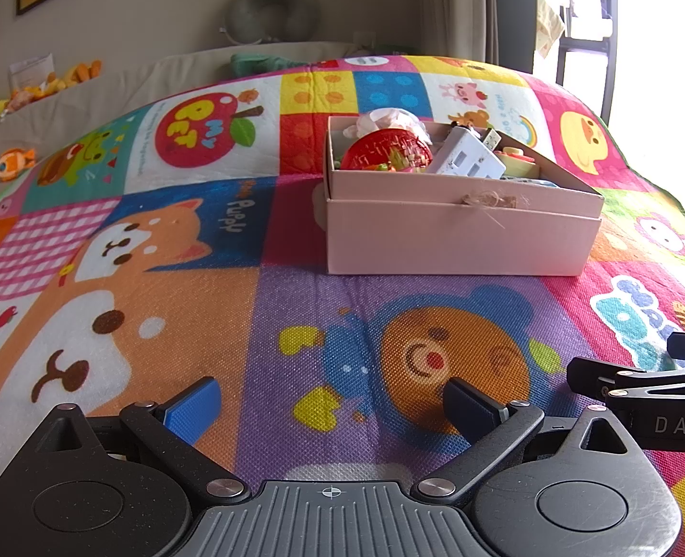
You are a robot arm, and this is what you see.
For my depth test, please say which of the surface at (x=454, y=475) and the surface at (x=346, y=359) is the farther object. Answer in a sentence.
Between the surface at (x=346, y=359) and the surface at (x=454, y=475), the one that lies farther from the camera is the surface at (x=346, y=359).
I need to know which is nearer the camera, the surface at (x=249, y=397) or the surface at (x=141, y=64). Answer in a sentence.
Of the surface at (x=249, y=397) and the surface at (x=141, y=64), the camera is closer to the surface at (x=249, y=397).
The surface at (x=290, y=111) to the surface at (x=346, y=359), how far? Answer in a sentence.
The estimated distance from the surface at (x=346, y=359) to the surface at (x=290, y=111) is 36 cm.
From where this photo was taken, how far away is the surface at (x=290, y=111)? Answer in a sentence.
The estimated depth of the surface at (x=290, y=111) from the camera is 42 cm.
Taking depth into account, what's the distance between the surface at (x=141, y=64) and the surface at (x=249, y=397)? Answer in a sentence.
The segment joining the surface at (x=141, y=64) and the surface at (x=249, y=397) has a length of 127 cm.
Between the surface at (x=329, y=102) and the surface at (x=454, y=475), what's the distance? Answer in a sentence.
distance from the surface at (x=329, y=102) to the surface at (x=454, y=475) is roughly 45 cm
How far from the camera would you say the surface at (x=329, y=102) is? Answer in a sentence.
The estimated depth of the surface at (x=329, y=102) from the camera is 43 cm.
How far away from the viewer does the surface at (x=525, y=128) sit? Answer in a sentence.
The distance from the camera to the surface at (x=525, y=128) is 45 cm.
